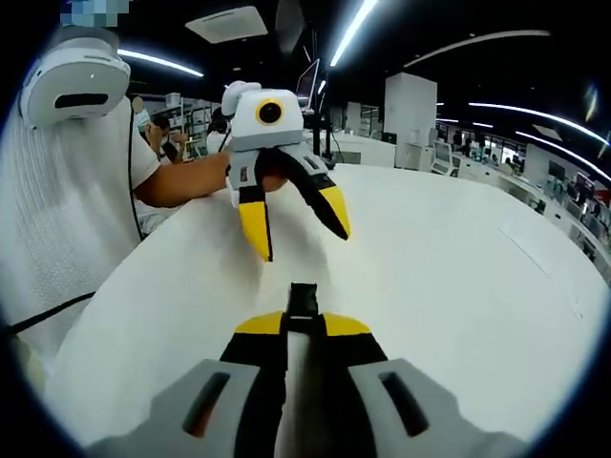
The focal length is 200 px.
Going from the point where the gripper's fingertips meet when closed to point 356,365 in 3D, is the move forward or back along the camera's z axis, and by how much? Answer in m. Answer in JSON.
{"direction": "back", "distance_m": 0.062}

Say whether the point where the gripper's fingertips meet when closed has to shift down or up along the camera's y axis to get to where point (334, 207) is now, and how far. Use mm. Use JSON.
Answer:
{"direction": "up", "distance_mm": 74}

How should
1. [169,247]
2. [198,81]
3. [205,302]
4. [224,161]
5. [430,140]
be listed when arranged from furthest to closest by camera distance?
[198,81], [430,140], [224,161], [169,247], [205,302]

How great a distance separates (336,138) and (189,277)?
210.1cm

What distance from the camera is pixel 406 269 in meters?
0.175

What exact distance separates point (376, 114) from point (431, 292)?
6019 mm

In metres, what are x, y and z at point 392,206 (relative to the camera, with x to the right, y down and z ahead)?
(0.146, -0.038, 0.312)

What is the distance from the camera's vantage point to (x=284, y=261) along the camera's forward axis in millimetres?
189

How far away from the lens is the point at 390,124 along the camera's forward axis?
4082mm

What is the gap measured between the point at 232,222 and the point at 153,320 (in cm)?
16.5

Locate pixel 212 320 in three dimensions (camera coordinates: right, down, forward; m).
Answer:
(-0.068, 0.066, 0.124)

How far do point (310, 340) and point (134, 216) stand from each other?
30.1 centimetres

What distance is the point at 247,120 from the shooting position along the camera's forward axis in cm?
18.3

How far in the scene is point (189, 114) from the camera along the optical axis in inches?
166.53

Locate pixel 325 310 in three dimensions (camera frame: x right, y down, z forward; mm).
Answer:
(14, 59, 138)

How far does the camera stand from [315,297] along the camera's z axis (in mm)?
138

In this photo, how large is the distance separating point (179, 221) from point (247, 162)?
0.145 metres

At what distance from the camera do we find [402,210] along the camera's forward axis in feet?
0.975

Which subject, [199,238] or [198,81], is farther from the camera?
[198,81]

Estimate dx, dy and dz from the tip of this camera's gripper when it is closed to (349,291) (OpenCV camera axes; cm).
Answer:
(2.5, -0.5, 2.7)

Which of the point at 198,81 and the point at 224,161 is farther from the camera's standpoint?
the point at 198,81

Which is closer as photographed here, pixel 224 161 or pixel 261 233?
pixel 261 233

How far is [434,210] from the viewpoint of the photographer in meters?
0.302

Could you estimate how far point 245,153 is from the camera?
20.9 cm

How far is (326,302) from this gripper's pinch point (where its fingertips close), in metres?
0.018

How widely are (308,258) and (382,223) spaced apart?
0.405 ft

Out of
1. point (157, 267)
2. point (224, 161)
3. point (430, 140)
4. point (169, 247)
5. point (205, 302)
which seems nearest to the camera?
point (205, 302)
